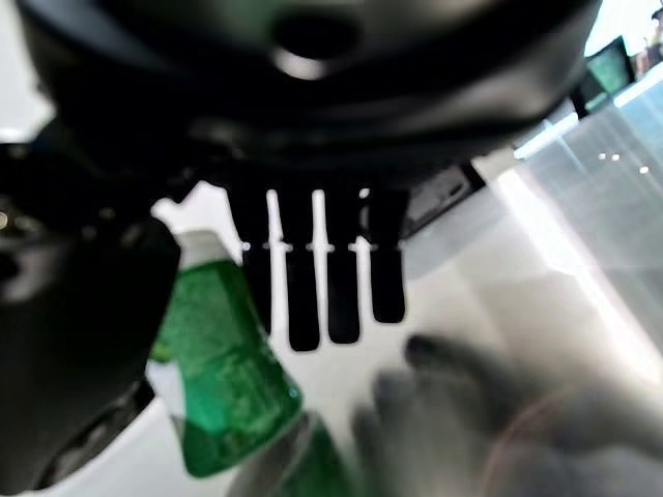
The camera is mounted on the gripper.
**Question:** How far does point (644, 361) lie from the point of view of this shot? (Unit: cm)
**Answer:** 6.9 cm

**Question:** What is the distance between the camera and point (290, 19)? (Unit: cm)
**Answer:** 4.3 cm

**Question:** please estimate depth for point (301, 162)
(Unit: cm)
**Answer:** 6.0 cm

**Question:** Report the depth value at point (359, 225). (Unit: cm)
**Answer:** 11.1 cm

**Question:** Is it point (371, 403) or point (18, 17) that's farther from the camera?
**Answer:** Point (371, 403)

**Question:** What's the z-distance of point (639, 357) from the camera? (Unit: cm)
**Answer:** 7.0 cm

